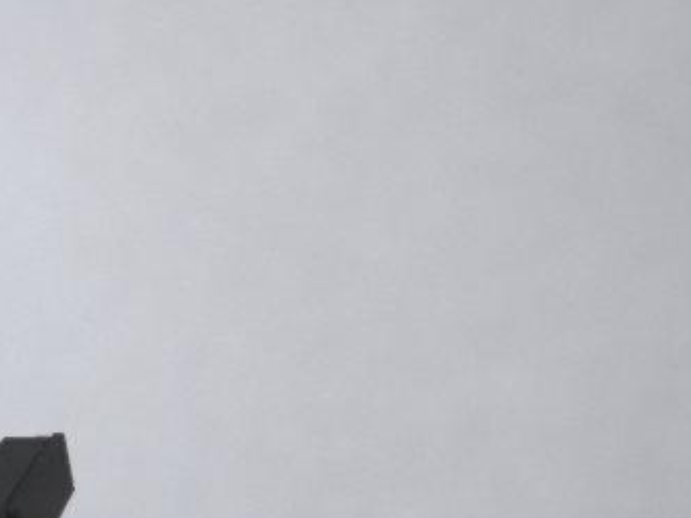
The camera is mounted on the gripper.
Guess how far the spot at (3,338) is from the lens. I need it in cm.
16.6 cm.
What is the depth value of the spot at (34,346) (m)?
0.165 m.
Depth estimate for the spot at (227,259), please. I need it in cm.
15.1 cm.
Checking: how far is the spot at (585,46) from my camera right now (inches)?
5.0 in.
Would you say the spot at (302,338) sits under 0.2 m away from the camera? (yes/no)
Yes.
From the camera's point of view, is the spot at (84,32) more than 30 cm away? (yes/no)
No.
